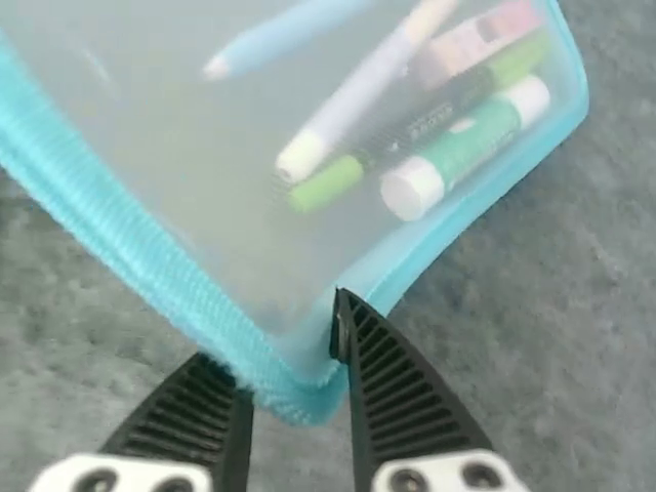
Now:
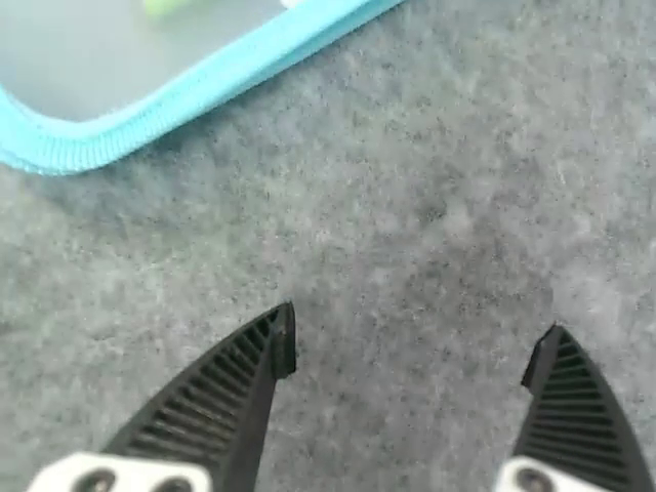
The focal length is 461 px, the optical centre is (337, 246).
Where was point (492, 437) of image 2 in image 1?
out of view
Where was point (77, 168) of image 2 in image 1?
hidden
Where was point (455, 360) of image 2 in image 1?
out of view
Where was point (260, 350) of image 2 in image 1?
on the gripper
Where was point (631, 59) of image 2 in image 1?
out of view
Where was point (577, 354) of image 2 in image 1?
on the gripper
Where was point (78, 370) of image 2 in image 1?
out of view
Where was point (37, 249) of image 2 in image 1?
hidden
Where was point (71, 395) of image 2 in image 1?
out of view
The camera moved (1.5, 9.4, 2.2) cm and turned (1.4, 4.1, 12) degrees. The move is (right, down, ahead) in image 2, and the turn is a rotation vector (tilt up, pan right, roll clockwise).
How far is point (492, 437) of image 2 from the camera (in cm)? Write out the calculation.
Match in image 1: out of view, so can't triangulate
Depth by eye ≈ 15.1 cm
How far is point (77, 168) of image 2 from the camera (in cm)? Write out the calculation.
Match in image 1: hidden, so can't triangulate
Depth by eye ≈ 12.3 cm
